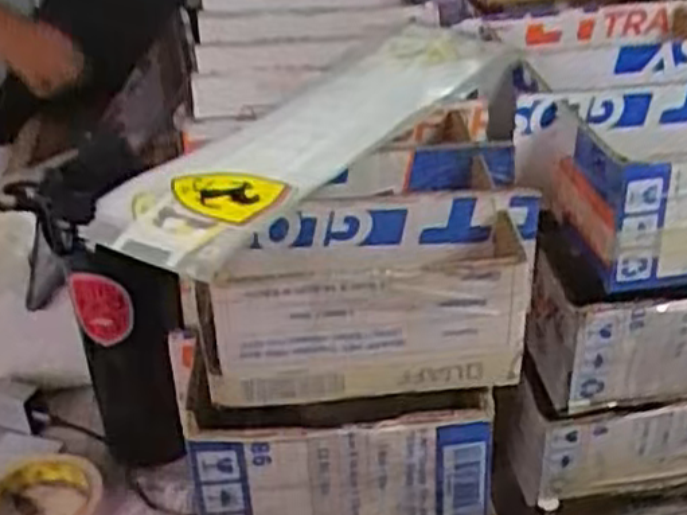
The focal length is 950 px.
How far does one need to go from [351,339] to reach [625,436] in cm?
23.9

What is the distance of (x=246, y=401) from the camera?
1.511 ft

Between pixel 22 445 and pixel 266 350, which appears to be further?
pixel 22 445

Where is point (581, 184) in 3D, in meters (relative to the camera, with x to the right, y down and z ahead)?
(0.136, -0.041, 0.541)

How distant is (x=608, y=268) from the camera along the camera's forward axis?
1.683 ft

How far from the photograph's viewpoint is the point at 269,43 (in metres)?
0.698

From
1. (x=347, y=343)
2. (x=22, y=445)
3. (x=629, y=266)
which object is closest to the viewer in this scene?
(x=347, y=343)

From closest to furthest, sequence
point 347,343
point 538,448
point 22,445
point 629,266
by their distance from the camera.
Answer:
1. point 347,343
2. point 629,266
3. point 538,448
4. point 22,445

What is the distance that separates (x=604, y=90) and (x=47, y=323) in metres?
0.493

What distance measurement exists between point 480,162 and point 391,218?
7.8 cm

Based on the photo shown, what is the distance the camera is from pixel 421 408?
18.48 inches

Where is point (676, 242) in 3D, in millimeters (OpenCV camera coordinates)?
(182, -8, 516)

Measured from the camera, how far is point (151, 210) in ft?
1.521

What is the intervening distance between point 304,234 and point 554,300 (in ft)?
0.568

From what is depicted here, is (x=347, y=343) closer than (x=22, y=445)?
Yes

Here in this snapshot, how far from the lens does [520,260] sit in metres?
0.428

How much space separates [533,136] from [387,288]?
18.8cm

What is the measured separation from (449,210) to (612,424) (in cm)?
20.4

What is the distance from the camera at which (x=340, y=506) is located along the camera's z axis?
0.482 meters

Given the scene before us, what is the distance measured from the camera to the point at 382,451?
46.5 centimetres

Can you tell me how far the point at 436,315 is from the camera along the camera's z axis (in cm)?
44.2

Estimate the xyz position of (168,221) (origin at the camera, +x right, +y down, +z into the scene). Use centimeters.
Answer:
(-8.3, -1.7, 45.8)

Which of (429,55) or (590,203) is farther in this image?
(429,55)
